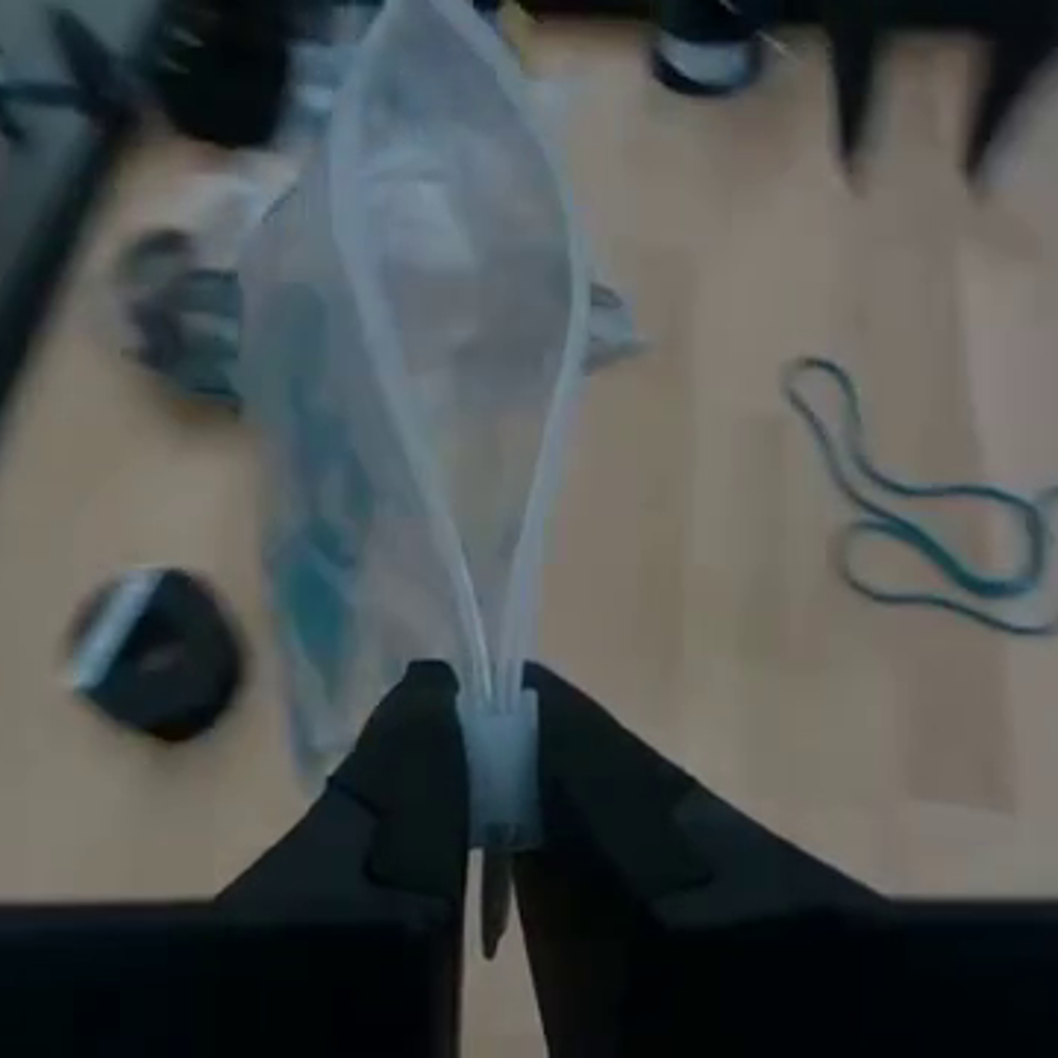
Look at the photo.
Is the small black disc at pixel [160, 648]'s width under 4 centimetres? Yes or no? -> no
